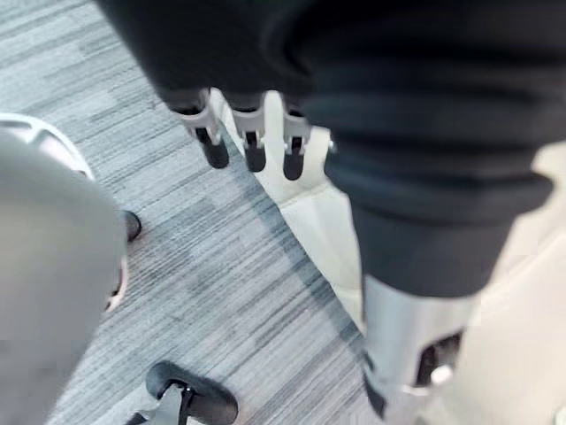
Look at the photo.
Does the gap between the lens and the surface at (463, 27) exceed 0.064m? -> No.
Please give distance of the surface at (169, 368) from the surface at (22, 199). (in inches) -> Roughly 19.2in.
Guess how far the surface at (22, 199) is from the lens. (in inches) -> Roughly 5.0in.
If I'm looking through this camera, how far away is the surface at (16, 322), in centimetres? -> Roughly 12.1cm.
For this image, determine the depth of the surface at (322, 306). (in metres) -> Roughly 0.615m.
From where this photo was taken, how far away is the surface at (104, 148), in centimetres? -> Roughly 50.4cm.
